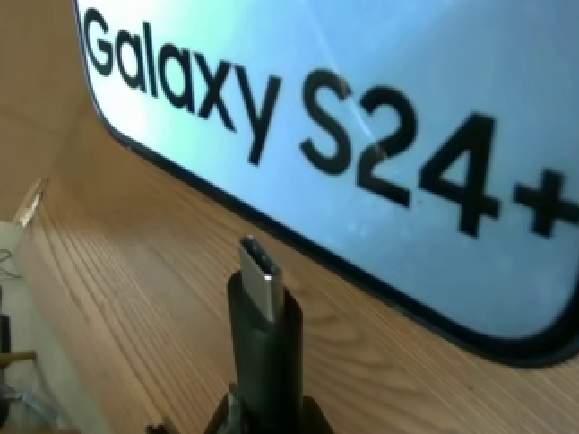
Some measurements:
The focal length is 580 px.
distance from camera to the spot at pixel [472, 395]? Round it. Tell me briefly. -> Along the camera's viewing axis, the spot at pixel [472, 395] is 0.40 m out.
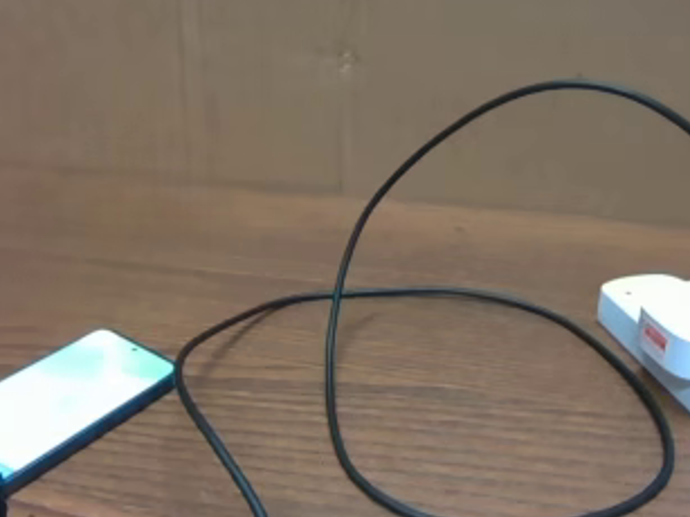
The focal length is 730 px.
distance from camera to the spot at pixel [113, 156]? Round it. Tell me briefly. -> Along the camera's viewing axis, the spot at pixel [113, 156] is 0.70 m out.
